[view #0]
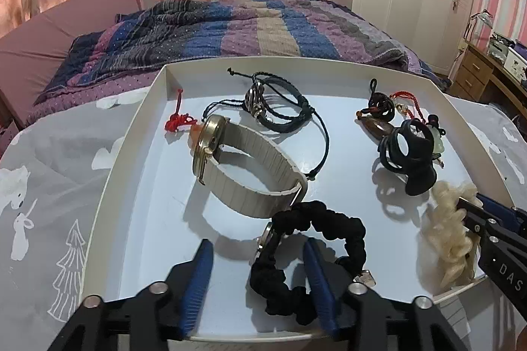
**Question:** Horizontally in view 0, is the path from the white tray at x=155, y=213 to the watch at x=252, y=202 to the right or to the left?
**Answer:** right

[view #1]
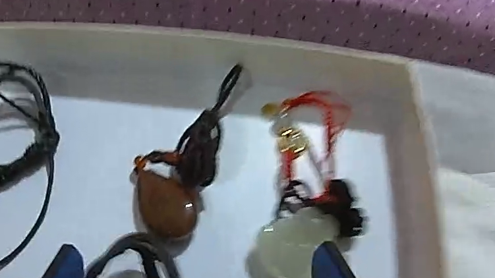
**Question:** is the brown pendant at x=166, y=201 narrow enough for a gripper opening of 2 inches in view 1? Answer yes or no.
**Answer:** Yes

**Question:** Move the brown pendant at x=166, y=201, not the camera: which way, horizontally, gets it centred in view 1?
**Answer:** right

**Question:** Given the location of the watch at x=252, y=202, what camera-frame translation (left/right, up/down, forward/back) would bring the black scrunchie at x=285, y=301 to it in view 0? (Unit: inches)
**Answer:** left by 0.6, up by 1.8 and forward by 0.9

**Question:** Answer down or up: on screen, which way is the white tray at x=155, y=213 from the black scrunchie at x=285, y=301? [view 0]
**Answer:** up

